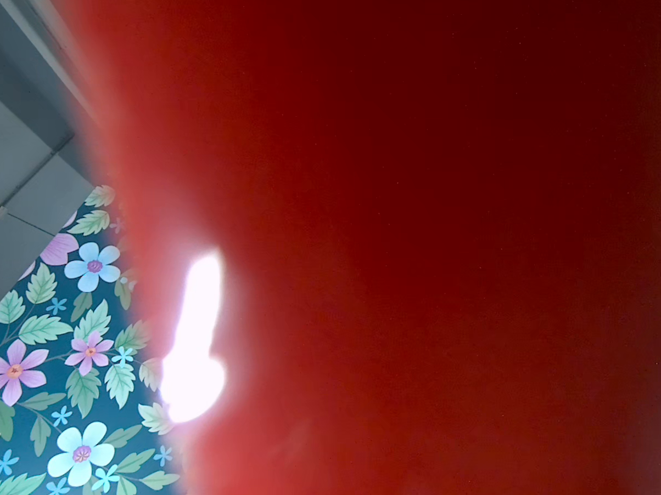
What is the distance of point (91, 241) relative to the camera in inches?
33.11

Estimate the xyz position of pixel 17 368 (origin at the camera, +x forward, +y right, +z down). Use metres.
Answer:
(0.780, -0.512, 0.188)

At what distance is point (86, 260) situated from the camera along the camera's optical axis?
2.730 feet

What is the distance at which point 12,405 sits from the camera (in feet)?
2.51

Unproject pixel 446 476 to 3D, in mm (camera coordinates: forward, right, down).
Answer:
(118, 38, 70)

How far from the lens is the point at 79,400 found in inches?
30.43

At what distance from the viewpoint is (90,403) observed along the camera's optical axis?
2.537 feet

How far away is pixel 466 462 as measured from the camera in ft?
0.38

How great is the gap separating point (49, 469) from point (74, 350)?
174 millimetres

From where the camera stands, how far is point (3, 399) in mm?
767

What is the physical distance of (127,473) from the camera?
748mm

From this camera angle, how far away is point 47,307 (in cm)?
80.8

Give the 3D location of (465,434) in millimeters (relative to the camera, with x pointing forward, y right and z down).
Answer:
(114, 43, 56)
